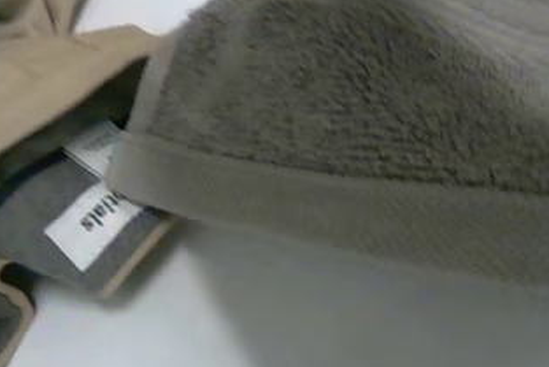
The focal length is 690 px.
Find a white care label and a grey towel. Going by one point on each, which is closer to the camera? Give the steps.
White care label: at (92, 223), depth ≈ 20.7 cm
Grey towel: at (367, 97), depth ≈ 17.2 cm
Compare the depths: 17.2 < 20.7
Closer: grey towel
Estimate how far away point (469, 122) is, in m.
0.157
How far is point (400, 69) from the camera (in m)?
0.173
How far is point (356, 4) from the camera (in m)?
0.189
